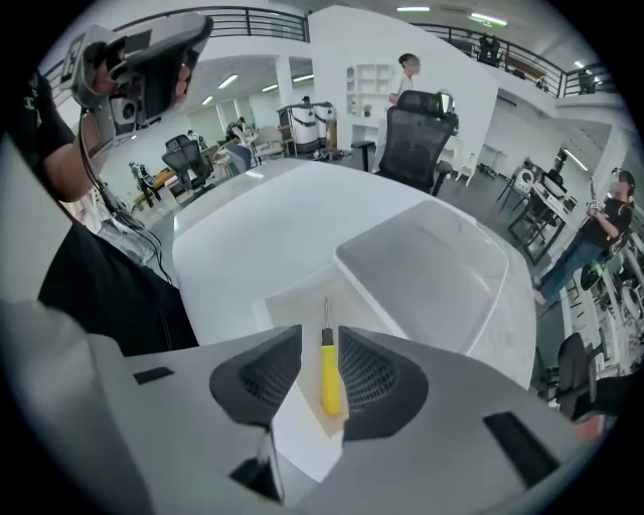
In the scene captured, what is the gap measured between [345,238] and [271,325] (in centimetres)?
22.2

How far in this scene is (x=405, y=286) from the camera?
0.240 metres

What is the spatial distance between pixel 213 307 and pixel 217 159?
2661 millimetres

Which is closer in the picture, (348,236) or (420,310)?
(420,310)

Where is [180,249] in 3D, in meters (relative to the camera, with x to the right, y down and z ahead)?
(-0.391, -0.012, 0.329)

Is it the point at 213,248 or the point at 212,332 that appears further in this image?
the point at 213,248

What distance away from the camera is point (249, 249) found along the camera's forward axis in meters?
0.315

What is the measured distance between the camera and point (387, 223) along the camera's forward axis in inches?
13.37

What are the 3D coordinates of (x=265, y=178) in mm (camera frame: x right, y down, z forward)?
(-227, -301, 546)

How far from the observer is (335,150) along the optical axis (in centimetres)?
282.0

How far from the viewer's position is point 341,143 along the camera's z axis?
2.915 meters

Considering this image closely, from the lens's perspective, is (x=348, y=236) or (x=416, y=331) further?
(x=348, y=236)

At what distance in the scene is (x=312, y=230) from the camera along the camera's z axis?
13.46 inches

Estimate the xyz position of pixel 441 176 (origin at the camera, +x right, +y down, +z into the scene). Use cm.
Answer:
(72.7, -47.6, 72.8)

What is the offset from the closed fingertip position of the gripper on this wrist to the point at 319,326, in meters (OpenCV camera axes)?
(0.003, 0.055, 0.108)

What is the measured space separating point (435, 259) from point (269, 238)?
14.18 inches

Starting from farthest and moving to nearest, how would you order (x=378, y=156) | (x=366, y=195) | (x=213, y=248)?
(x=378, y=156) → (x=366, y=195) → (x=213, y=248)

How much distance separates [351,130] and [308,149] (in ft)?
3.310

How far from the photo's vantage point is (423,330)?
191 millimetres

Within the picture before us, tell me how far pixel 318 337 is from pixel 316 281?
9.4cm

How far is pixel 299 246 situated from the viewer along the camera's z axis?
31.4 cm

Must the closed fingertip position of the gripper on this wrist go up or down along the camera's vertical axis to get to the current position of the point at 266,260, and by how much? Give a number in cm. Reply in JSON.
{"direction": "up", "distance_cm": 4.2}

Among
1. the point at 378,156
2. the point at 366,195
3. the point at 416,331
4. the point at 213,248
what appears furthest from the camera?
the point at 378,156

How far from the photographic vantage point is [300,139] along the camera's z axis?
2.620 metres

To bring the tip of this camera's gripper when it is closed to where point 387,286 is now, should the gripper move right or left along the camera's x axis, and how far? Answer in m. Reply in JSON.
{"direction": "right", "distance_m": 0.118}

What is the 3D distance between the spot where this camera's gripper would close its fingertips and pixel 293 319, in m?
0.130

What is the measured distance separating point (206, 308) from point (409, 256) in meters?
0.398
